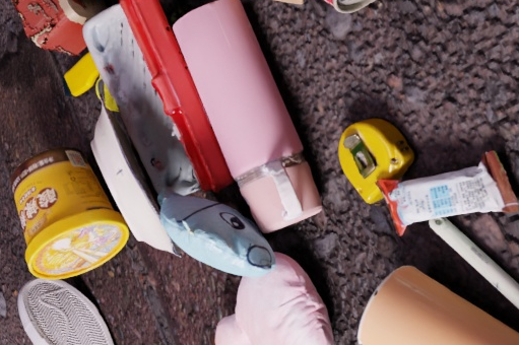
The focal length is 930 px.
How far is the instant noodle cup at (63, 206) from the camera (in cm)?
106.4
